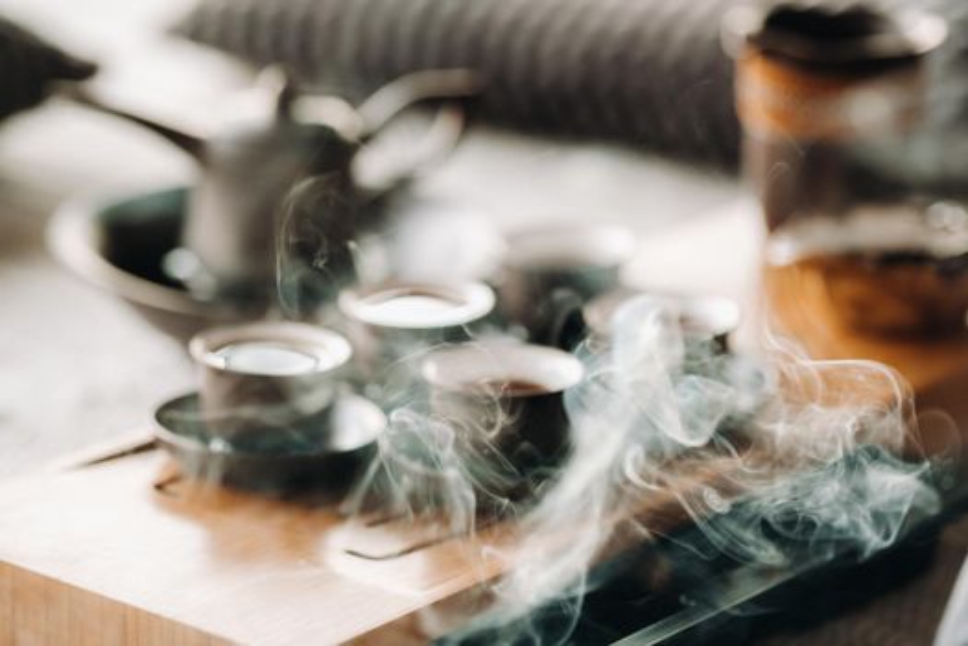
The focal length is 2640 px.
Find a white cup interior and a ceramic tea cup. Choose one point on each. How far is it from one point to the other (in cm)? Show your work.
White cup interior: at (502, 368), depth ≈ 109.5 cm
Ceramic tea cup: at (268, 381), depth ≈ 105.2 cm
Gap across the image ≈ 9.4 cm
Depth gap = 109.5 − 105.2 = 4.3 cm
Straight-line distance = √(gap across the image² + depth gap²) = √(9.4² + 4.3²) = 10.3 cm
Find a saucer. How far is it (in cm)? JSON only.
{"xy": [277, 456], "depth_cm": 103.4}
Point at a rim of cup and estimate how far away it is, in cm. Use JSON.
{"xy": [273, 338], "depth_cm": 109.9}
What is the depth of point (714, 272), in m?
1.366
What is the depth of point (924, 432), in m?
1.188
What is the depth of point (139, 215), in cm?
134.5
